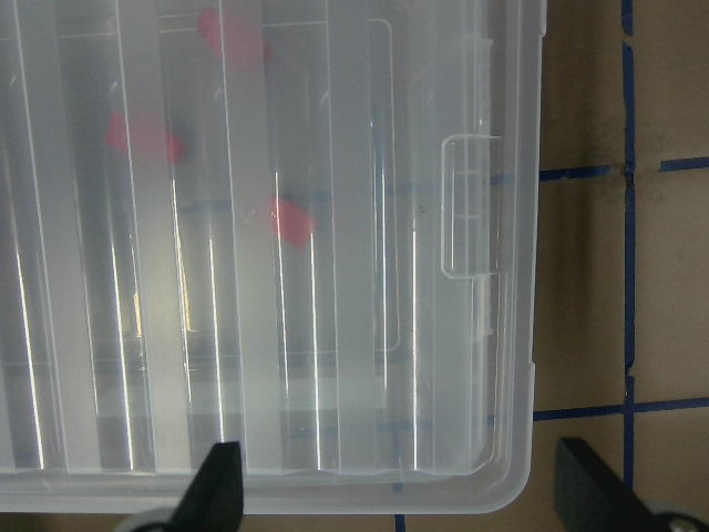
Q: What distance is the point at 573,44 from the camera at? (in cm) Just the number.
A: 46
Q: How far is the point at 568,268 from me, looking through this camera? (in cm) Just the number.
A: 49
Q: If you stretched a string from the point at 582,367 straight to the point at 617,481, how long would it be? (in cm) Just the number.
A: 42
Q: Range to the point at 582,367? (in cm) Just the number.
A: 51
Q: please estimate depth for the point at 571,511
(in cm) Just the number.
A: 13
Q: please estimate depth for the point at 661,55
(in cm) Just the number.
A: 46
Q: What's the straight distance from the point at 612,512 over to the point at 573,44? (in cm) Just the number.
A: 45
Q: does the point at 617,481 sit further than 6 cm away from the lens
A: Yes.
